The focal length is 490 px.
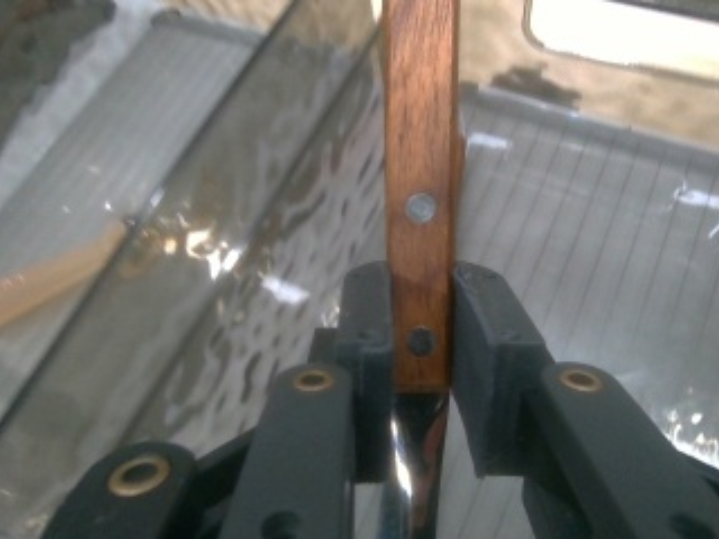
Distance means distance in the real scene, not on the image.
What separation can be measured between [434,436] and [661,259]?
149 millimetres

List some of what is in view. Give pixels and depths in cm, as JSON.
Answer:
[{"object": "wood-handled utensil", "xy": [419, 203], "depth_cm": 8.0}]

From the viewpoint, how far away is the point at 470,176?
0.707 ft

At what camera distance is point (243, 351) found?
20.1 cm

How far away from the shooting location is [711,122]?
18.8 centimetres

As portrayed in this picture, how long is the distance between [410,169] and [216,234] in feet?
0.356

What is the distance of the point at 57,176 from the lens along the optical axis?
25.6 centimetres

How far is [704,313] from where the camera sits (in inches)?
6.90

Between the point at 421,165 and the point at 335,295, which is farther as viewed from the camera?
the point at 335,295

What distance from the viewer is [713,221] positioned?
0.188 meters

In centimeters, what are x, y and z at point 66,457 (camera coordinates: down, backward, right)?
(5.5, -14.5, -8.6)

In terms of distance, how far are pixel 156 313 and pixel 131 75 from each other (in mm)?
183

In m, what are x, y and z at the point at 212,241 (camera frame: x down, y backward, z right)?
(-0.010, -0.171, -0.051)

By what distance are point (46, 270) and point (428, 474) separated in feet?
0.653

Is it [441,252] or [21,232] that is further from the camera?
[21,232]

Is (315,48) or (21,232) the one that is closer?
(315,48)

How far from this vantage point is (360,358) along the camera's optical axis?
0.230ft

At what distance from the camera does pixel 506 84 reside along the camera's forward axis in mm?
224
